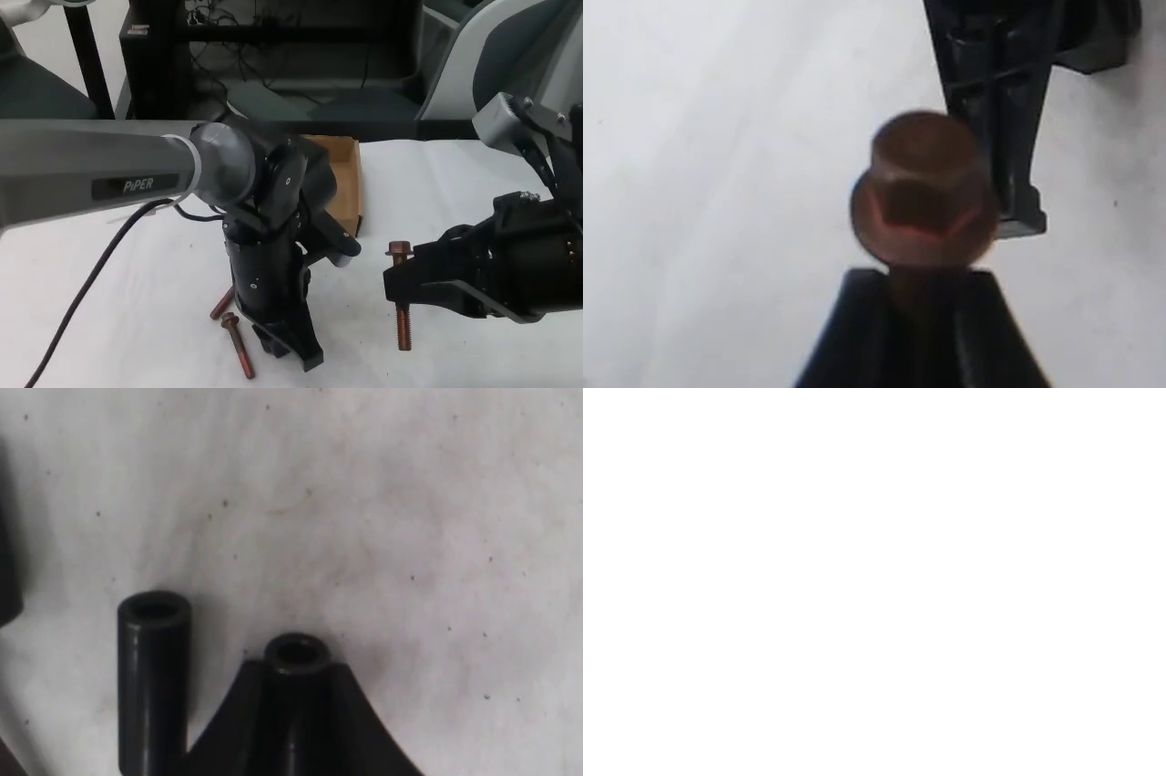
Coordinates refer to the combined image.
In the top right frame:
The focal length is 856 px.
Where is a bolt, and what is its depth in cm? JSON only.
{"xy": [924, 190], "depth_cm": 9.3}
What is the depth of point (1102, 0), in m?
0.304
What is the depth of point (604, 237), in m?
0.454
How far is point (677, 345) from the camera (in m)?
0.411
